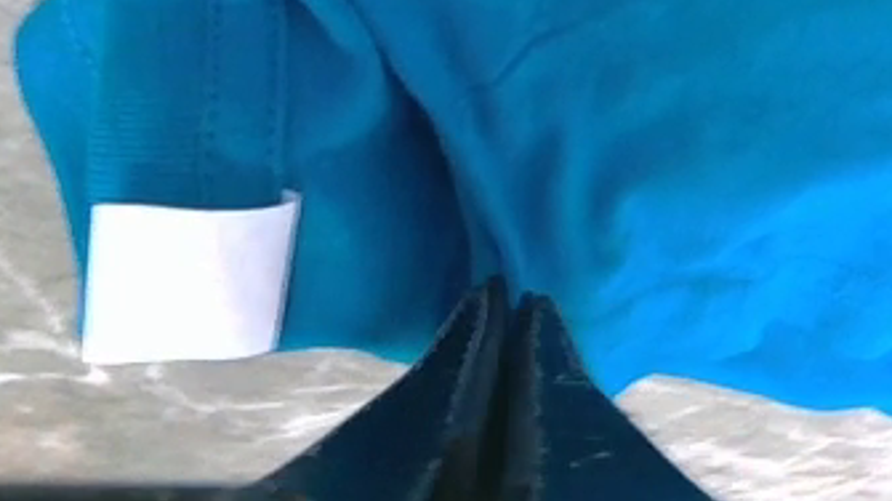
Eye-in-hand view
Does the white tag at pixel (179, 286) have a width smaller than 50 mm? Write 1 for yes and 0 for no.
1

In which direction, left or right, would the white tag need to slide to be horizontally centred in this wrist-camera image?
right

